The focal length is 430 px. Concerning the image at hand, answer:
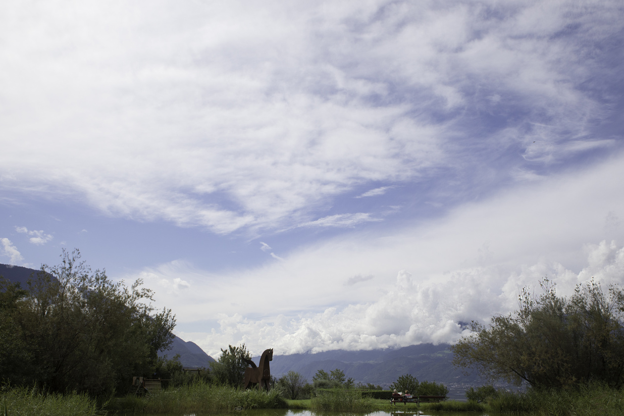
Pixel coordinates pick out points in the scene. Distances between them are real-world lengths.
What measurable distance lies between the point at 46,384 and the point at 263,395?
1059cm

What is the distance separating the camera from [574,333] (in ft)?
69.9

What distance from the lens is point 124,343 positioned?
23846mm

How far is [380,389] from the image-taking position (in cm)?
3126

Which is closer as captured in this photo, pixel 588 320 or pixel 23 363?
pixel 23 363

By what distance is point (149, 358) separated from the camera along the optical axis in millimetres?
29179

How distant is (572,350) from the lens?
21.1 m

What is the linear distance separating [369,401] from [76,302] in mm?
16179

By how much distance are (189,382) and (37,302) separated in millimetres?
12190

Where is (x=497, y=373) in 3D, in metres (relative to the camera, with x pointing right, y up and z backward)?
(10.48, -9.36, -22.82)

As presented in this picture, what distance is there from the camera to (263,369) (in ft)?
95.0

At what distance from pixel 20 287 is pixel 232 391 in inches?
831

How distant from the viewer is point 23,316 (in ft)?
62.6

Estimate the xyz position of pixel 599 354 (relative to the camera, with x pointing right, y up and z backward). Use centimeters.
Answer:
(1517, -775, -2094)

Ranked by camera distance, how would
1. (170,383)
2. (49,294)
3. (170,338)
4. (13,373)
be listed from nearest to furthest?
(13,373) → (49,294) → (170,383) → (170,338)

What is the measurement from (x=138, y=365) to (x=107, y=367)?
780cm

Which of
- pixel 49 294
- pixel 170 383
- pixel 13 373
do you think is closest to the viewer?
pixel 13 373

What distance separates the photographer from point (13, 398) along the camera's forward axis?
11484 mm

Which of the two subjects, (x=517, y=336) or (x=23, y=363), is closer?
(x=23, y=363)

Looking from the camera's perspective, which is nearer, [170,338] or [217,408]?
[217,408]

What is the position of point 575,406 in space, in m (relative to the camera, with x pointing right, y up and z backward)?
(10.74, -8.07, -16.12)

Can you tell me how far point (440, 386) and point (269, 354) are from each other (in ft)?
39.6

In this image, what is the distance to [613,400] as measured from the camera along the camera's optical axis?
41.3 feet
